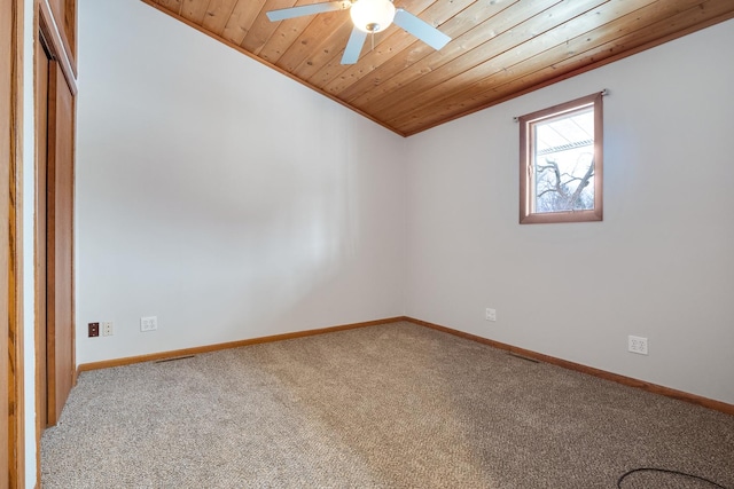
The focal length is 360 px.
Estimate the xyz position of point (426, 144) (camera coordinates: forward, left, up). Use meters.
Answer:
(4.16, -0.68, 1.15)

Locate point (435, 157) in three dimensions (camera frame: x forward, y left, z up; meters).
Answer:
(4.04, -0.76, 0.98)

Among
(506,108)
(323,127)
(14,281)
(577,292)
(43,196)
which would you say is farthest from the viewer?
(323,127)

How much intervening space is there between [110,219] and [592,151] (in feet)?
12.3

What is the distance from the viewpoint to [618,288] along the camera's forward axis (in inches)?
99.9

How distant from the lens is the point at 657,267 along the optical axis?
2352mm

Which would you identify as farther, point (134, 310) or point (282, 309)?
point (282, 309)

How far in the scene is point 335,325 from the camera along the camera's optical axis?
395 cm

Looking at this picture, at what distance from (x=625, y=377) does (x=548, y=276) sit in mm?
861

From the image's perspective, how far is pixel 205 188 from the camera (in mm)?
3219

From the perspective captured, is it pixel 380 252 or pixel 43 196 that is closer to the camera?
pixel 43 196

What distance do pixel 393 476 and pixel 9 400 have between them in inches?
53.8

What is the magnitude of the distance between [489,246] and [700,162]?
1619 mm

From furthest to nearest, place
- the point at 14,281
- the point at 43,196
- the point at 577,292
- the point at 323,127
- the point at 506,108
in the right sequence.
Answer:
the point at 323,127 > the point at 506,108 > the point at 577,292 > the point at 43,196 > the point at 14,281

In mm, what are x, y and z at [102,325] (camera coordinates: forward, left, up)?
(2793, 2047, -631)

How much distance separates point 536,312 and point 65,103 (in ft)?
12.3

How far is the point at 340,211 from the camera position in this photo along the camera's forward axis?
13.1ft

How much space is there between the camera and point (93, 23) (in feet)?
9.11

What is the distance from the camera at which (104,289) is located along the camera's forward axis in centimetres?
280

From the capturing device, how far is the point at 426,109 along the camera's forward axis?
374cm

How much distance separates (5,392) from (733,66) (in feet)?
11.9

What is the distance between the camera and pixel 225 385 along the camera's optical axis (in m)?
2.47

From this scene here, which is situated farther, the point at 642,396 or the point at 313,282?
the point at 313,282
